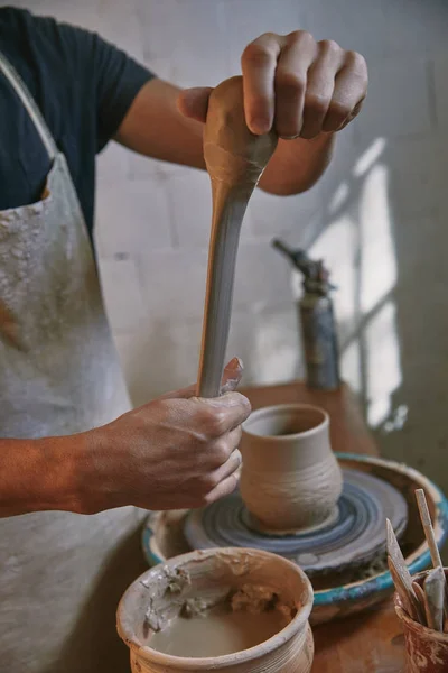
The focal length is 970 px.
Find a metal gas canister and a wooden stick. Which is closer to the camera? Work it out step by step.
Metal gas canister: at (316, 320), depth ≈ 180.0 cm
Wooden stick: at (402, 575), depth ≈ 84.0 cm
Comparison: 84.0 < 180.0
Closer to the camera: wooden stick
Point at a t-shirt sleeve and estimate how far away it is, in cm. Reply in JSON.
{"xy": [99, 76], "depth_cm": 129.8}
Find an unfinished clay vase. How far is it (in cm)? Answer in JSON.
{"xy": [210, 592], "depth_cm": 98.3}
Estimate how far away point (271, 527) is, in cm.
114.3
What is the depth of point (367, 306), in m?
1.98
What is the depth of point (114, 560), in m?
1.21
